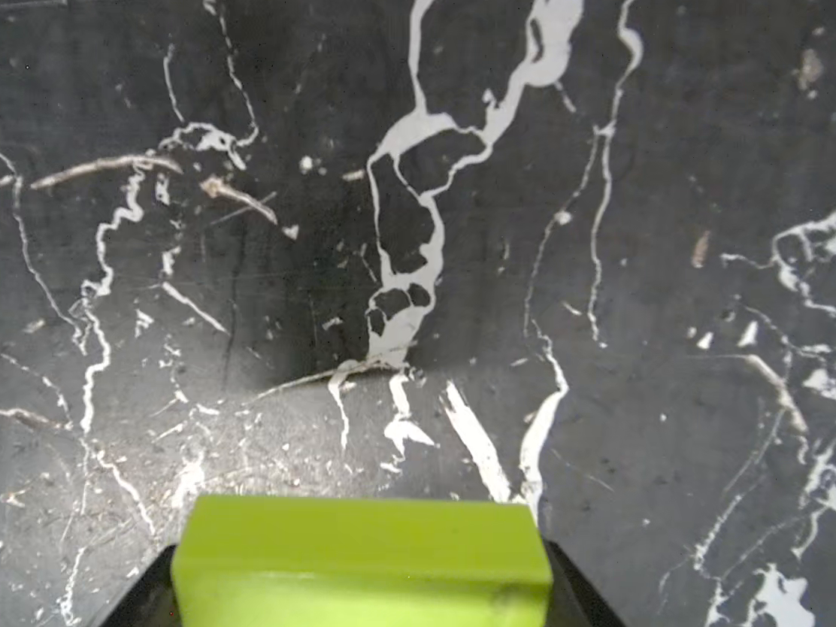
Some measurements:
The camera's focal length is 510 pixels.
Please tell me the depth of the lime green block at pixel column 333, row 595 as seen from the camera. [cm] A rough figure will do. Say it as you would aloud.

Eight centimetres.

